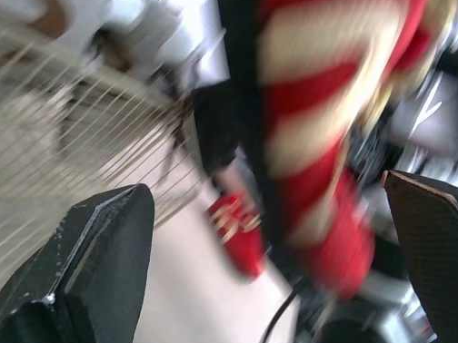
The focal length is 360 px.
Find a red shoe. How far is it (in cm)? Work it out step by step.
Position in the image: (235, 222)
Opposite edges: (224, 196), (261, 273)
Size in the image = √((261 − 224)² + (273 − 196)²) = 85 px
Real size ≈ 14.9 cm
Distance from the camera = focal length × real size / size in the image = 360 × 14.9 / 85 = 63.1 cm
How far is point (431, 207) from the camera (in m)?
0.08
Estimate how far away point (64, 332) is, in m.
0.06
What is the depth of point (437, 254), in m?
0.08
